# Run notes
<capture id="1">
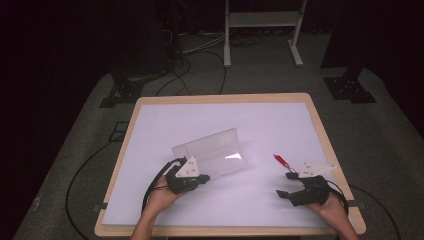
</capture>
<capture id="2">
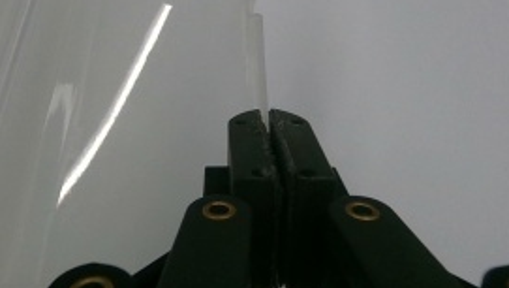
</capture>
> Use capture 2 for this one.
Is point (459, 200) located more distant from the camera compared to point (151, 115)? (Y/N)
N
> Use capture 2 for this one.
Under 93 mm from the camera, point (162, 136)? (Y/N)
N
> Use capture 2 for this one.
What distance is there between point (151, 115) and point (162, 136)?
about 13 mm
